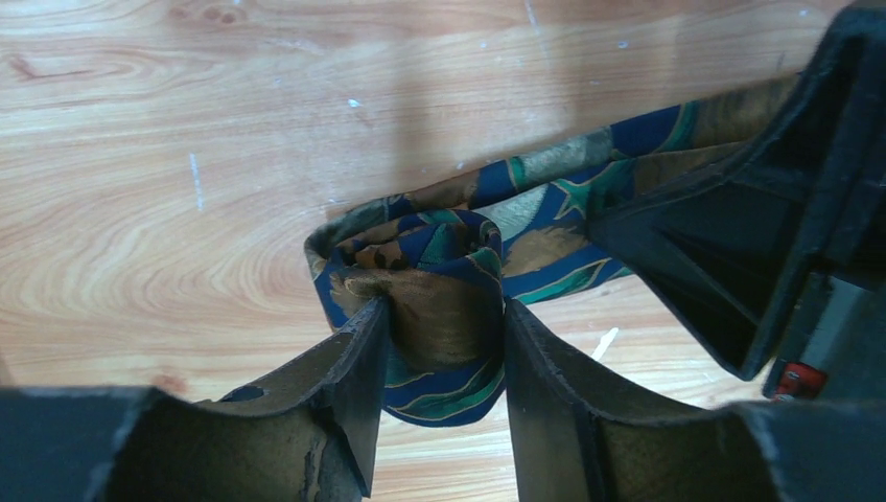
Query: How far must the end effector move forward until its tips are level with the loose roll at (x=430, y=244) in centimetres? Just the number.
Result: 2.3
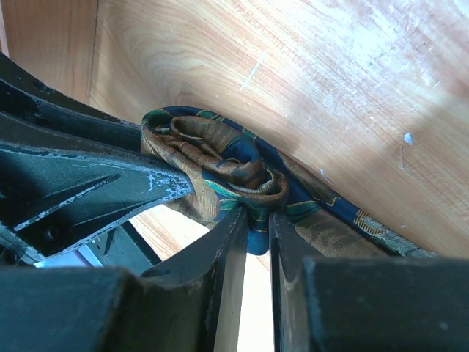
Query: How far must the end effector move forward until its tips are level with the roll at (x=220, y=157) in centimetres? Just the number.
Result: 2.0
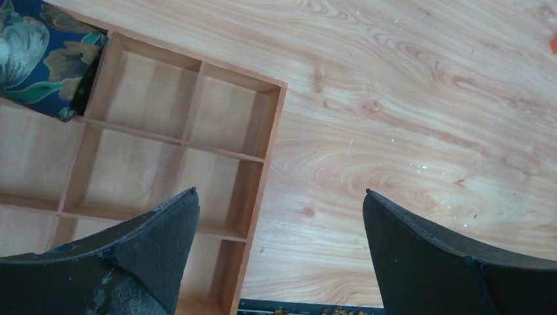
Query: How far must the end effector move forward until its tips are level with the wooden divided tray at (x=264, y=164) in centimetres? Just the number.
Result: 10.3
